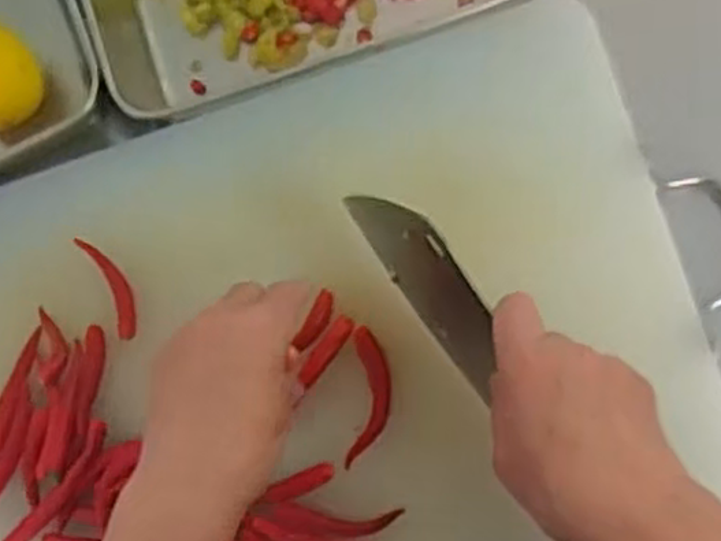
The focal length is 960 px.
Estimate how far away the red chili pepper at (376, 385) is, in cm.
51.2
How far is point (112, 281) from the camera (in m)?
0.527
